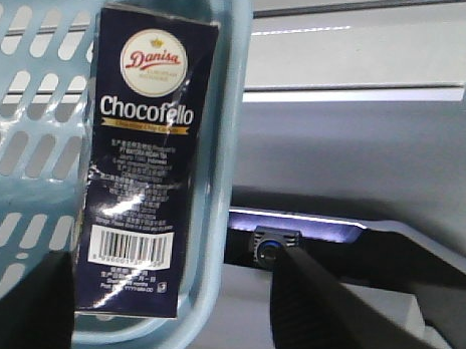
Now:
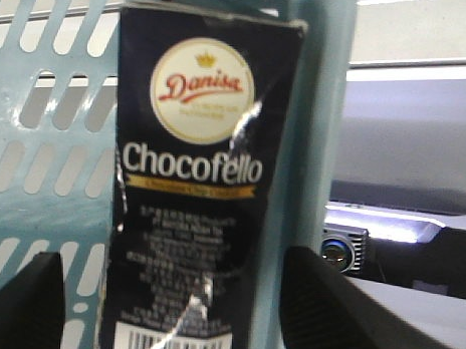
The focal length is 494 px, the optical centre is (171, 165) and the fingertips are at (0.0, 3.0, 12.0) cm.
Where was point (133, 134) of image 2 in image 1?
[107, 90]
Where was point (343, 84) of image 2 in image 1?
[244, 68]
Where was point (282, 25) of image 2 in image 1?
[205, 24]
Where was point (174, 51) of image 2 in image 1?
[136, 37]
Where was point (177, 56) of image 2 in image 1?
[138, 40]
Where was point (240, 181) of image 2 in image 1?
[178, 122]
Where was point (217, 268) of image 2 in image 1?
[163, 181]
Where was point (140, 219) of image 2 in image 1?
[111, 148]
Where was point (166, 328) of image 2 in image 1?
[127, 226]
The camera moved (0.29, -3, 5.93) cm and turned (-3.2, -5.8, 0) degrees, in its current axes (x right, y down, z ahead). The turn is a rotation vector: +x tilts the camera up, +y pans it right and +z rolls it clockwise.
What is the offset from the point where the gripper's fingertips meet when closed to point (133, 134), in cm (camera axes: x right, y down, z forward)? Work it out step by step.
In image 1: (107, 90)
Lens distortion: small
Corrected for the turn = (107, 90) rotated by (3.2, 5.8, 0) degrees = (157, 62)
Parallax in y = 62 - 134 = -72 px
Pixels from centre = 62 - 165 = -103 px
Depth = (focal length * move down - pixels from centre * move ahead) / parallax = (494 * (-3) - (-103) * 5.93) / (-72) = (-1482 - (-610.79)) / (-72) = -871.21 / (-72) = 12.1 cm
Right of the camera = (x - centre x) * depth / focal length = (133 - 171) * 12.1 / 494 = -0.9 cm
Down from the camera = (y - centre y) * depth / focal length = (134 - 165) * 12.1 / 494 = -0.8 cm
From the fingertips = (right, down, depth) - fingertips = (-0.9, -0.8, 12.1) - (0.0, 3.0, 12.0) = (-0.9, -3.8, 0.1) cm
If I closed now, would that point be between the fingertips? no
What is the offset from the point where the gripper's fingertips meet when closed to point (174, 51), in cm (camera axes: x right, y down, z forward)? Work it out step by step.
In image 1: (136, 37)
Lens distortion: small
Corrected for the turn = (136, 37) rotated by (3.2, 5.8, 0) degrees = (186, 7)
Parallax in y = 7 - 51 = -44 px
Pixels from centre = 7 - 165 = -158 px
Depth = (focal length * move down - pixels from centre * move ahead) / parallax = (494 * (-3) - (-158) * 5.93) / (-44) = (-1482 - (-936.94)) / (-44) = -545.06 / (-44) = 12.4 cm
Right of the camera = (x - centre x) * depth / focal length = (174 - 171) * 12.4 / 494 = 0.1 cm
Down from the camera = (y - centre y) * depth / focal length = (51 - 165) * 12.4 / 494 = -2.9 cm
From the fingertips = (right, down, depth) - fingertips = (0.1, -2.9, 12.4) - (0.0, 3.0, 12.0) = (0.1, -5.9, 0.4) cm
If I closed now, would that point be between the fingertips? no
